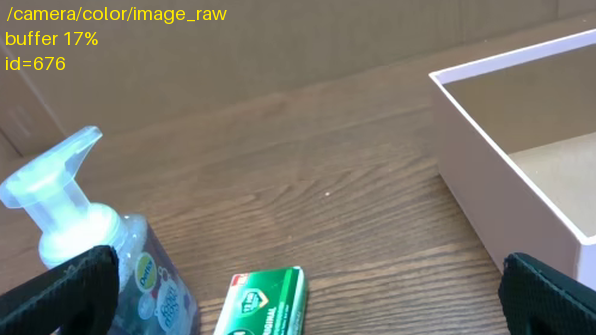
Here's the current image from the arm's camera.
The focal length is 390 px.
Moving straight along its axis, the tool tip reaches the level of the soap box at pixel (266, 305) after 10.8 cm.
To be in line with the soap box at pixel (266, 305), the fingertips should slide 3.1 cm left.
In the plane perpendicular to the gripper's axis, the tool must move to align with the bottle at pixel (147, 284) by 9.9 cm left and 11.3 cm down.
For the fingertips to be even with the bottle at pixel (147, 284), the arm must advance 9.6 cm.
